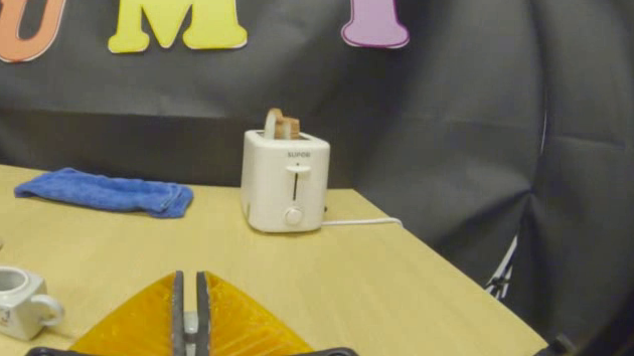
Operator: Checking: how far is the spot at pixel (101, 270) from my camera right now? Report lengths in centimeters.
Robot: 30.8
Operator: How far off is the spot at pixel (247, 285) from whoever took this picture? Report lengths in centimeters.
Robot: 35.5
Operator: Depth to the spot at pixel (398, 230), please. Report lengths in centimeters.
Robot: 56.0
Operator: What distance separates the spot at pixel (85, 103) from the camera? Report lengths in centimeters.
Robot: 59.5
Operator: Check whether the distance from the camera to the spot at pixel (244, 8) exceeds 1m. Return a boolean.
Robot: false
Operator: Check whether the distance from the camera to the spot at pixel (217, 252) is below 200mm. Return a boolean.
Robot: false
